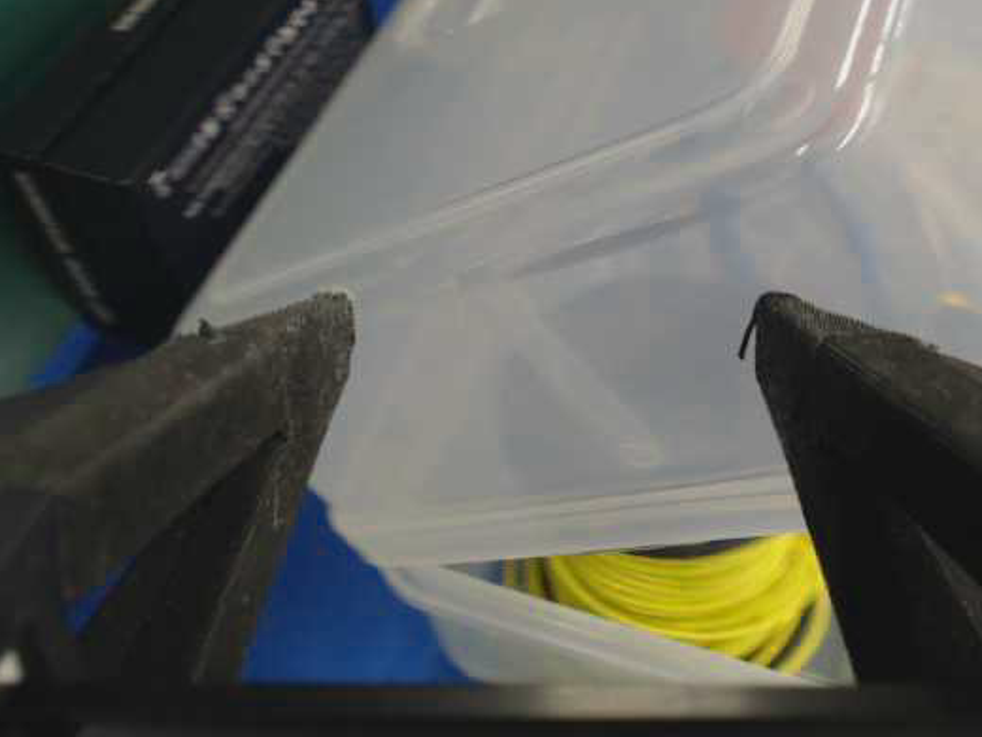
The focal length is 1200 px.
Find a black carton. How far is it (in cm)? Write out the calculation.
Pixel: (184, 114)
Opposite edges: (91, 34), (282, 166)
Size in pixels = √((282 - 91)² + (166 - 34)²) = 232 px
Actual size ≈ 7.0 cm
Depth = focal length · actual size / size in pixels = 1200 · 7.0 / 232 = 36.2 cm
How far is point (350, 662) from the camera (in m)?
0.337
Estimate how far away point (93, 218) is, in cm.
33.9
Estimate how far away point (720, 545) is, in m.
0.263
